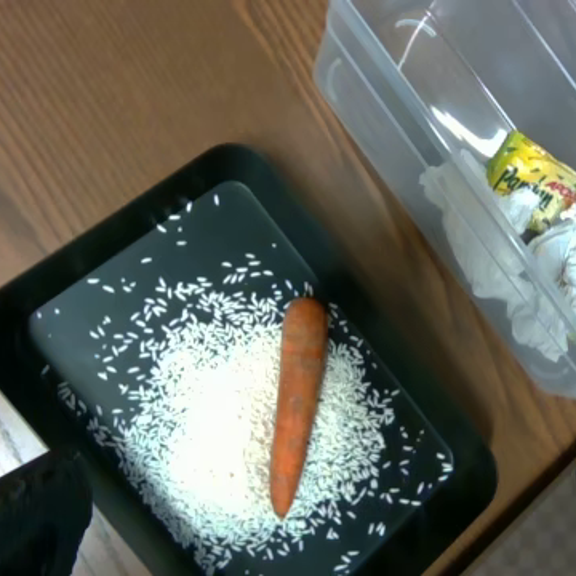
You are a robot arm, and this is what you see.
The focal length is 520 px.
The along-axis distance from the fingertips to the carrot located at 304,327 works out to 20 centimeters.
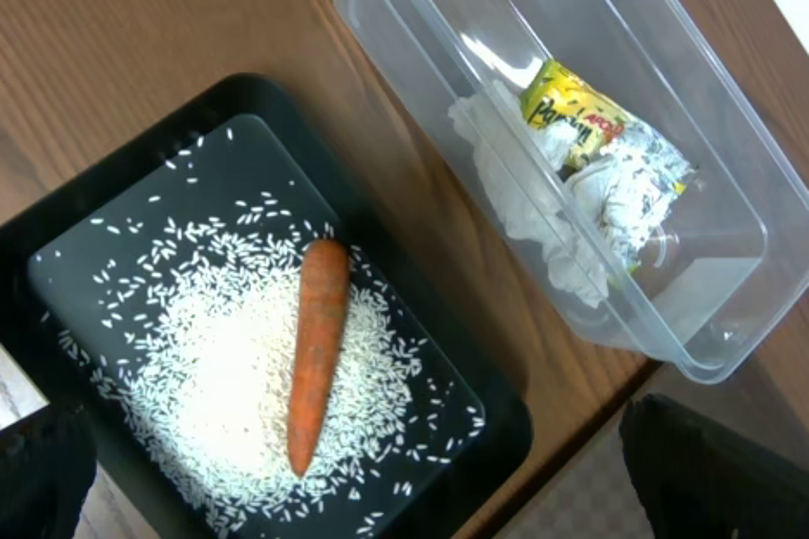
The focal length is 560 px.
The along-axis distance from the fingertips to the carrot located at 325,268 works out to 20 centimeters.
